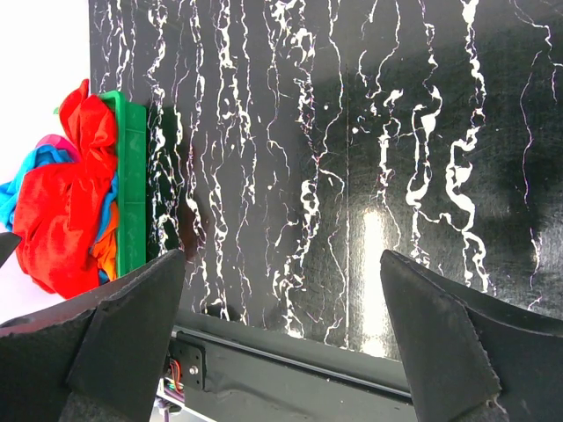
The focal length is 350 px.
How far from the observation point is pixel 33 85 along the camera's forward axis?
68.0cm

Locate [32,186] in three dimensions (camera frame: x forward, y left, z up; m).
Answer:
(0.530, 0.394, 0.044)

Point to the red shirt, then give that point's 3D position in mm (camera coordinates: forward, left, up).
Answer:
(62, 202), at (536, 350, 19)

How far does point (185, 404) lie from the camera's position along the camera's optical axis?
572 millimetres

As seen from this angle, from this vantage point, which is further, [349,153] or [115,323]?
[349,153]

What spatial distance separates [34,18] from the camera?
0.68 metres

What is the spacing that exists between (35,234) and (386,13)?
586 mm

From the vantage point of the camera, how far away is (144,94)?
61.7 cm

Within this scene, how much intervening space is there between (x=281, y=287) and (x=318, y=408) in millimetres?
157

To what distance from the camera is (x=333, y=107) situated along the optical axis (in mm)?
407

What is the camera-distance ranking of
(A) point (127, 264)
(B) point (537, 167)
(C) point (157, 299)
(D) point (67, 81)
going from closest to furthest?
(C) point (157, 299) < (B) point (537, 167) < (A) point (127, 264) < (D) point (67, 81)

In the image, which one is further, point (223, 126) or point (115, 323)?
point (223, 126)

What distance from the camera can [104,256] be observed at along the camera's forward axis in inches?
21.90

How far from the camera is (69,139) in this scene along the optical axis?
23.67 inches

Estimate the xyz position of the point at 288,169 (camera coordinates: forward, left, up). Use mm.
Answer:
(445, -5, 59)

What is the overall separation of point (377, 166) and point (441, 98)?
0.299ft

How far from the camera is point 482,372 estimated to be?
0.244 ft

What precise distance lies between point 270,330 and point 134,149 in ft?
1.24
